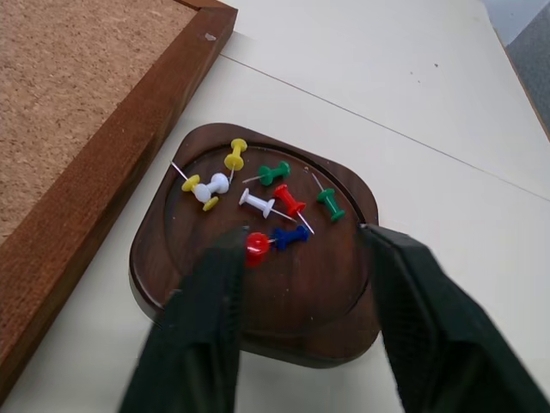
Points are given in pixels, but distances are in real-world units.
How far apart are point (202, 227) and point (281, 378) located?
0.058 metres

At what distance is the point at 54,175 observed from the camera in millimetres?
108

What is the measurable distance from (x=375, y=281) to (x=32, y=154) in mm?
114

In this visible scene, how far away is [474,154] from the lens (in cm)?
24.6

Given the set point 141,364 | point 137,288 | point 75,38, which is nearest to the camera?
point 141,364

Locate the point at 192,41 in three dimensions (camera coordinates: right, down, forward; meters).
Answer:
(-0.040, -0.084, 0.169)

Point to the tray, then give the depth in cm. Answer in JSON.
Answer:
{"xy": [326, 322], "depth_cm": 11.9}

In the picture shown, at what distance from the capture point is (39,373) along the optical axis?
88 millimetres

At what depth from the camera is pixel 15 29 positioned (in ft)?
0.448

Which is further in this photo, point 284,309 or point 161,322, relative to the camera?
point 284,309

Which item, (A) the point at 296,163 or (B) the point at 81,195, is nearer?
(B) the point at 81,195

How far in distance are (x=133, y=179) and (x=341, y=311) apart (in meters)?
0.090

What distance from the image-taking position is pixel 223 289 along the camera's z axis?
0.065 metres

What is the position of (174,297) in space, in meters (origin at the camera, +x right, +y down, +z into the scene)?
(-0.019, 0.017, 0.065)

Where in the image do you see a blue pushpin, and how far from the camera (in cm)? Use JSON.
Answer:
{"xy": [290, 237], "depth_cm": 13.1}

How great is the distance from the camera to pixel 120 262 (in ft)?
0.372

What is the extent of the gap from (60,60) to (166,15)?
68 millimetres

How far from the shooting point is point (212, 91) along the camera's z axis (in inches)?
7.03

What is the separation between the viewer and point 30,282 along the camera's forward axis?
8.6 cm
